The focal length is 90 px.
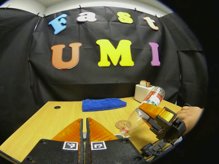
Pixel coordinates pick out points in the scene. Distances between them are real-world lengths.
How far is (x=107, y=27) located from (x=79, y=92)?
78.0 centimetres

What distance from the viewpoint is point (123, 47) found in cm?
73.0

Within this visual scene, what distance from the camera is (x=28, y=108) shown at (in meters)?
0.48

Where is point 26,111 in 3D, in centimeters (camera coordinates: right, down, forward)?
(-72.2, 32.0, 44.0)

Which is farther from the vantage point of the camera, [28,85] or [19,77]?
[28,85]

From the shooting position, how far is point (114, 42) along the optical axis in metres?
0.71

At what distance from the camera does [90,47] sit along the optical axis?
27.07 inches

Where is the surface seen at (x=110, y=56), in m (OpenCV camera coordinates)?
(0.018, -0.245, 0.716)

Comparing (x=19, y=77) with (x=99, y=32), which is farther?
(x=99, y=32)

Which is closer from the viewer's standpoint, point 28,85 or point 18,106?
point 18,106

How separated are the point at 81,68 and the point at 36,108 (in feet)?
2.15

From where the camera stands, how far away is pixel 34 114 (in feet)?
1.11

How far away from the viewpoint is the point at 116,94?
0.76 m

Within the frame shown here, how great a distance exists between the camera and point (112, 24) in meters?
0.71

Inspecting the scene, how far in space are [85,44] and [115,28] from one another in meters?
0.37

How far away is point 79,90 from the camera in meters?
0.68

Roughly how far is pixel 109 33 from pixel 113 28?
0.09 meters

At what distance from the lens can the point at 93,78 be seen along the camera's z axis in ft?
2.27

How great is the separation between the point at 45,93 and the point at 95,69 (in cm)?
53.2

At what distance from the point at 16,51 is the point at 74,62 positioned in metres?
0.59

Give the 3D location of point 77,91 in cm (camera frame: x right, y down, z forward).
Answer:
(-26.9, 9.0, 67.5)
